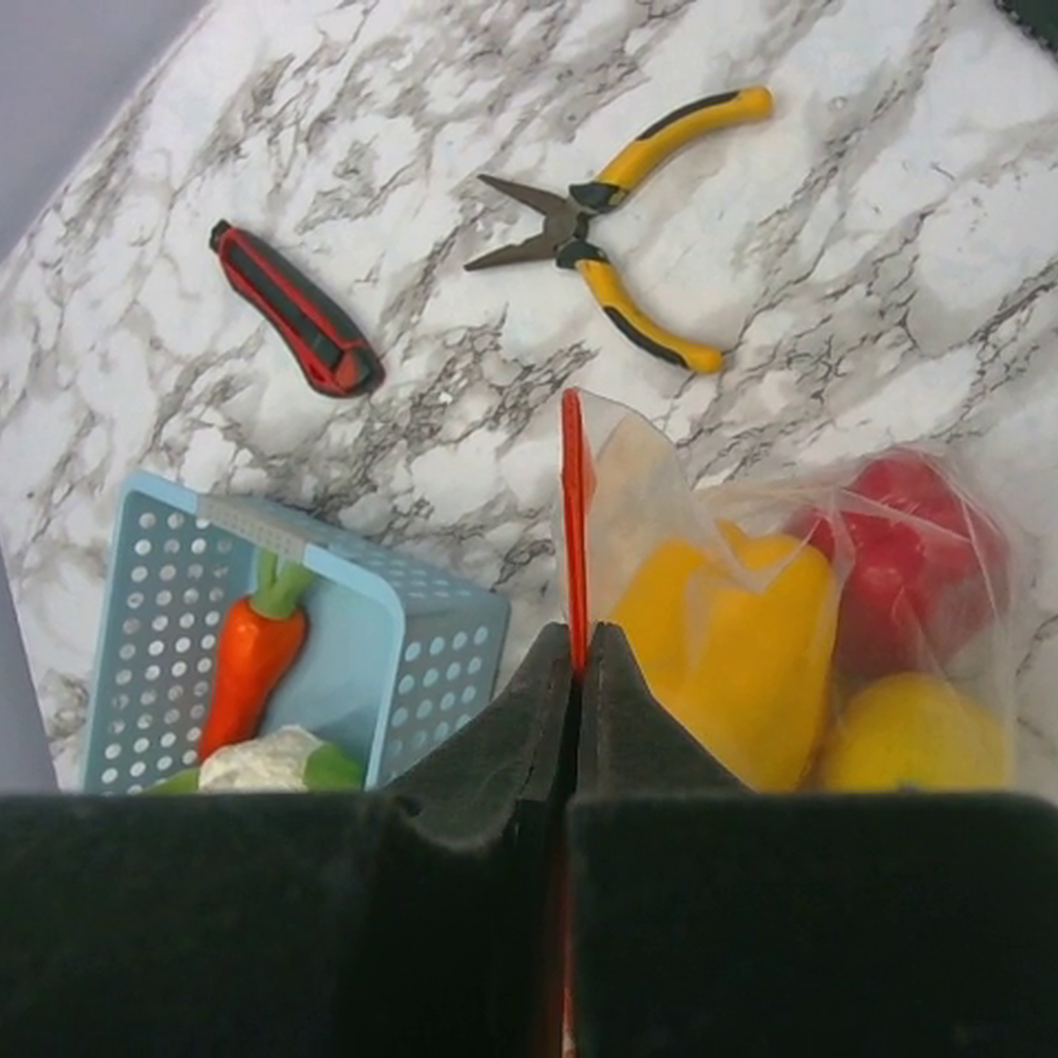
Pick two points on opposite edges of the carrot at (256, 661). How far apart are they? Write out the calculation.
Physical size ≈ 3.9 cm
Edge pixels: (217, 648), (286, 671)
Size in pixels = √((286 - 217)² + (671 - 648)²) = 73 px
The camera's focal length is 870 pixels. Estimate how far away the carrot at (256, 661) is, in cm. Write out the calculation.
Distance from the camera = focal length × physical size / size in pixels = 870 × 3.9 / 73 = 46.5 cm
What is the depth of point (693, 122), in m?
0.353
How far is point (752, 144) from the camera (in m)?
0.355
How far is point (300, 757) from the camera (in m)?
0.424
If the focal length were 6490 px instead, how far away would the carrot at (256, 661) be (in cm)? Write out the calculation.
Distance from the camera = focal length × physical size / size in pixels = 6490 × 3.9 / 73 = 346.7 cm
